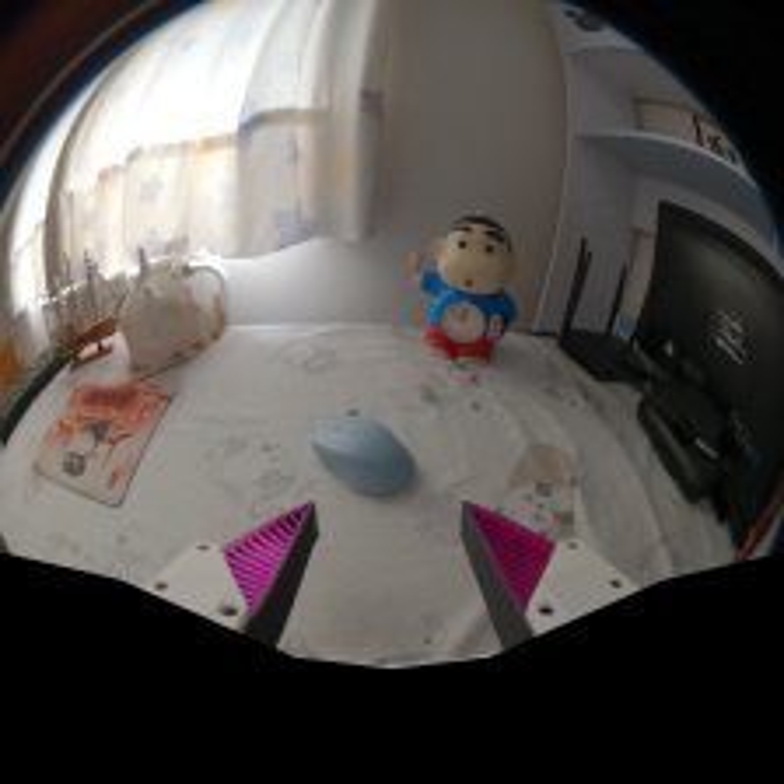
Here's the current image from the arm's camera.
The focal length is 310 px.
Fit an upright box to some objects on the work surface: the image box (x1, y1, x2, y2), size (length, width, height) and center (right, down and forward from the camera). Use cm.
light blue computer mouse: [312, 416, 416, 497], [8.5, 5.2, 3.5], [-2.7, 6.0, 27.0] cm

